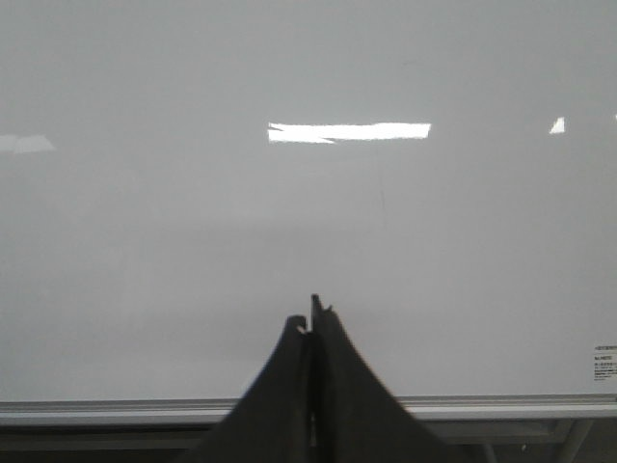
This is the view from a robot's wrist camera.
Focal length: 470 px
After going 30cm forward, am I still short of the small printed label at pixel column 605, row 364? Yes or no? No.
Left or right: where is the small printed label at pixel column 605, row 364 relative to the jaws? right
